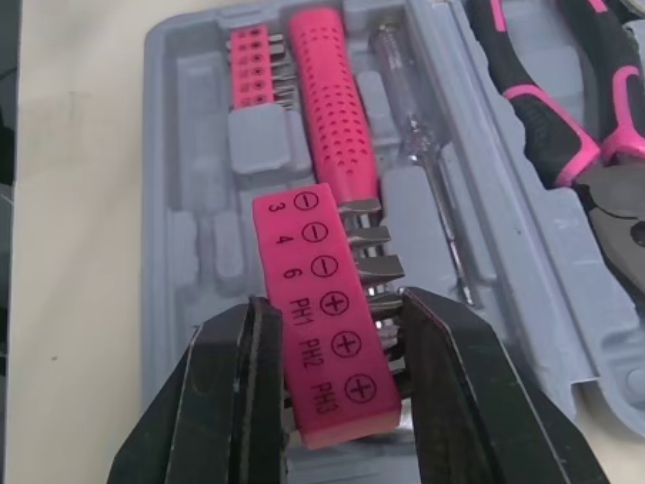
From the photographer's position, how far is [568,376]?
0.526 feet

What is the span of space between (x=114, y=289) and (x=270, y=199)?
0.354ft

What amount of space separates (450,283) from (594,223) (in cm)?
5.4

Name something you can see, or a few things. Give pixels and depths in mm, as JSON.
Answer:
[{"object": "pink bit holder", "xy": [311, 253], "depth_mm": 101}]

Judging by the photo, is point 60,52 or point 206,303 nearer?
point 206,303

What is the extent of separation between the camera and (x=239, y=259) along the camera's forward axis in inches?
7.42

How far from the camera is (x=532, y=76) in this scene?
22.6 centimetres

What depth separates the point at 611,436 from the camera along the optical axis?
0.169 m

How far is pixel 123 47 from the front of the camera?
0.269 m

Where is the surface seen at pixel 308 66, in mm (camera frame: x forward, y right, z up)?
(225, -5, 69)

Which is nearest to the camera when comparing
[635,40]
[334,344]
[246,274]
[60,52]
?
[334,344]

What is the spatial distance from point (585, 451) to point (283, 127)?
0.168 meters

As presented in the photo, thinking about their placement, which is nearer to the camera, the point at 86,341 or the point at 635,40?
the point at 86,341

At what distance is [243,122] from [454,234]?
8.8cm

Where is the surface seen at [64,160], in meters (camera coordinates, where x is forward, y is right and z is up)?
(0.238, -0.111, 0.035)

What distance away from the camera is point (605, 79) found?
216 mm

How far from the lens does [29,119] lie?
0.825 feet

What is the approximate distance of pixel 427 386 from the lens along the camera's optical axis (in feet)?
0.270
